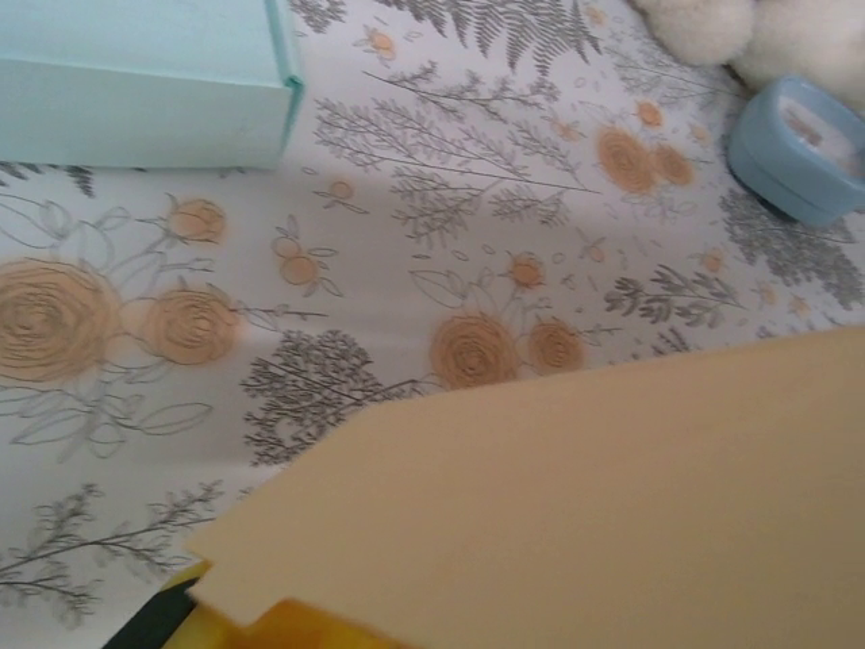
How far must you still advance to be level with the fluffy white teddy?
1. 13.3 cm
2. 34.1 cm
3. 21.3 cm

2.

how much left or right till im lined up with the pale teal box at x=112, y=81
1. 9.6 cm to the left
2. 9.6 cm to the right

1.

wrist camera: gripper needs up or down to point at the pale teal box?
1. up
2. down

1.

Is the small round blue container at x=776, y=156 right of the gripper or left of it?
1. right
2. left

1.

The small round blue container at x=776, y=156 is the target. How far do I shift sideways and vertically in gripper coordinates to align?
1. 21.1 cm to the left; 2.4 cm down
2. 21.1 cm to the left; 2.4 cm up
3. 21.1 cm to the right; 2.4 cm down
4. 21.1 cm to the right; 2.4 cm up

4.

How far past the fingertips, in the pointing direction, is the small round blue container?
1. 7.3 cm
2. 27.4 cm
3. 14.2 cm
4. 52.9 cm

2.

